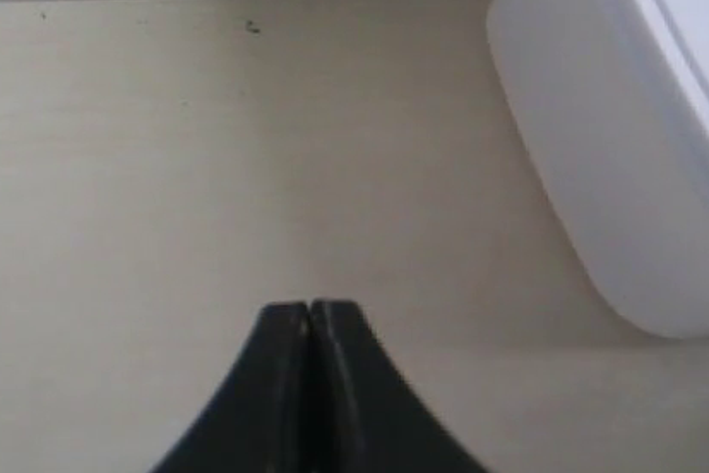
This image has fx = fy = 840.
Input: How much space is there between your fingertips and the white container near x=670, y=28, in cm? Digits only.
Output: 14.7
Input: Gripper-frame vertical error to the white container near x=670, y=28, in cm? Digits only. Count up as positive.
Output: 2.3
